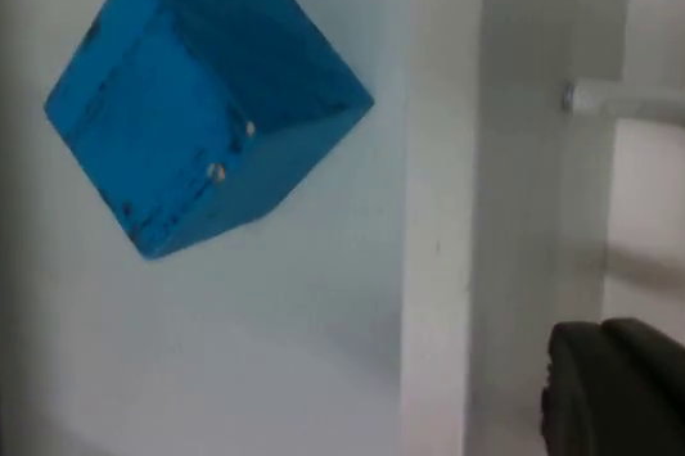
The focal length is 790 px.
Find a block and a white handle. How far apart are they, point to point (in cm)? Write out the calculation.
Block: pixel (203, 103), depth ≈ 17.1 cm
White handle: pixel (634, 103), depth ≈ 15.8 cm
Gap in the image plane ≈ 8.7 cm
Depth gap = 17.1 − 15.8 = 1.3 cm
Distance = √(gap in the image plane² + depth gap²) = √(8.7² + 1.3²) = 8.8 cm
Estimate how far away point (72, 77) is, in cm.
19.9
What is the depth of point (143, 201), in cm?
18.9
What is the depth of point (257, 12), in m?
0.197
